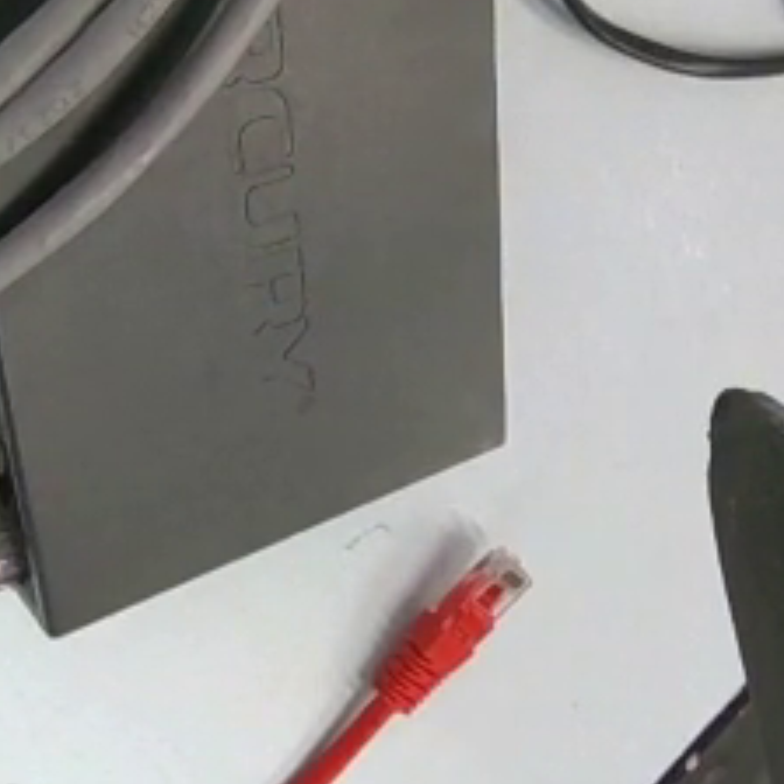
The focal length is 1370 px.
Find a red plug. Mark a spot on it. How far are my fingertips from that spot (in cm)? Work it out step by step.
Where the fingertips would meet: pixel (341, 426), depth ~ 14.9 cm
Red plug: pixel (460, 621), depth ~ 30.9 cm
Forward = object depth - fingertip depth = 30.9 - 14.9 = 16.0 cm
Right of the fingertips ~ 2.5 cm
Down from the fingertips ~ 6.3 cm
Distance = sqrt(forward**2 + right**2 + down**2) = sqrt(16.0**2 + 2.5**2 + 6.3**2) = 17.4 cm
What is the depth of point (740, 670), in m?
0.409
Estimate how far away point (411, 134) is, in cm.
24.3
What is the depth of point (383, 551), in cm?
30.7
